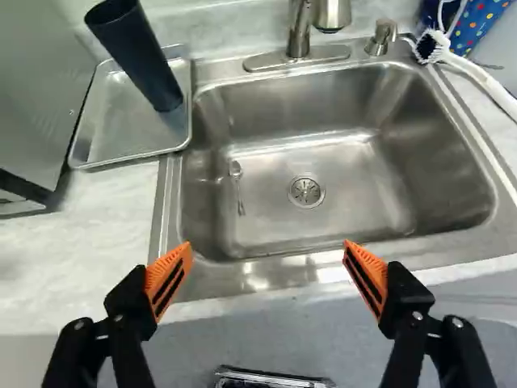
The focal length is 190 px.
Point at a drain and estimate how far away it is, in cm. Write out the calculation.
Location: (305, 191)
Edge pixels: (291, 184), (321, 202)
Span in the image = √((321 − 291)² + (202 − 184)²) = 35 px
True span ≈ 9.5 cm
Distance from the camera = focal length × true span ÷ span in the image = 190 × 9.5 ÷ 35 = 51.6 cm
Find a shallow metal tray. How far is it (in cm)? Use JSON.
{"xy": [109, 121], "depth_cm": 41.7}
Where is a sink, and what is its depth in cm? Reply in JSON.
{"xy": [388, 178], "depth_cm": 51.2}
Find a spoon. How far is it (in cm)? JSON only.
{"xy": [238, 187], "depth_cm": 54.2}
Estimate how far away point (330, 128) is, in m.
0.568
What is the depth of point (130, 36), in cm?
28.5
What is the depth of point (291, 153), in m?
0.559
